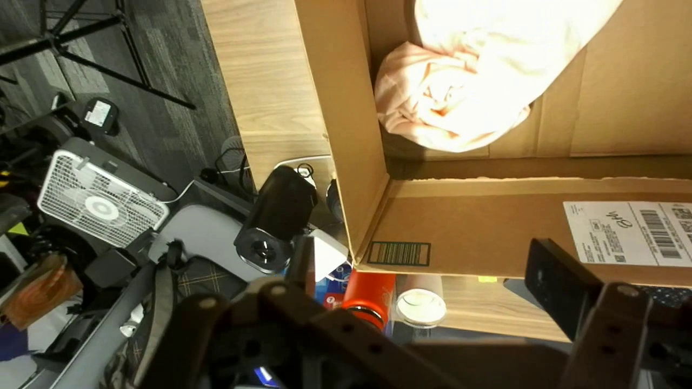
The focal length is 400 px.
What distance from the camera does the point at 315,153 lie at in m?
0.727

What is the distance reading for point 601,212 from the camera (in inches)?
19.02

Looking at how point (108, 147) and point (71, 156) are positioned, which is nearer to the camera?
point (71, 156)

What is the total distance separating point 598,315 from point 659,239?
0.445 metres

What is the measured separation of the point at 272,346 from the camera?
11.5cm

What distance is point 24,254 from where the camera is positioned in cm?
239.6

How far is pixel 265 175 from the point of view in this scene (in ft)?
2.573

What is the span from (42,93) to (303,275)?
2.208m

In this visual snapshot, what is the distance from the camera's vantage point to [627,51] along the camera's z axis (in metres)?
0.510

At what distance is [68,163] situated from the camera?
1.764 metres

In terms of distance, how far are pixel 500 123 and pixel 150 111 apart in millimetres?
1583

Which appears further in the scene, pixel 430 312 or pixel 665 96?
pixel 430 312

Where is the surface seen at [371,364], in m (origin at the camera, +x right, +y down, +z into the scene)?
(0.005, 0.034, 0.080)

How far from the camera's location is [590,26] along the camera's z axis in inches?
18.79

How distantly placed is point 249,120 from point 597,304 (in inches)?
26.78

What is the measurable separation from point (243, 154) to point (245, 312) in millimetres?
1672

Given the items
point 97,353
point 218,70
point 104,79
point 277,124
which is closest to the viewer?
point 277,124

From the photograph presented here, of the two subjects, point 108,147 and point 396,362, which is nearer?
point 396,362

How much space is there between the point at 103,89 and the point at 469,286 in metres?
1.681

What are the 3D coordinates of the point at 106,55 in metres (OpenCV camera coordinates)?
(-0.950, -0.557, 1.559)

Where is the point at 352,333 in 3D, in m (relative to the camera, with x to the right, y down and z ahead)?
(0.001, 0.031, 0.089)

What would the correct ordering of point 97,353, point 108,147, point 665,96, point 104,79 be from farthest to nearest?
point 108,147 > point 104,79 > point 97,353 > point 665,96

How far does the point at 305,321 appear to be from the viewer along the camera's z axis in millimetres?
95
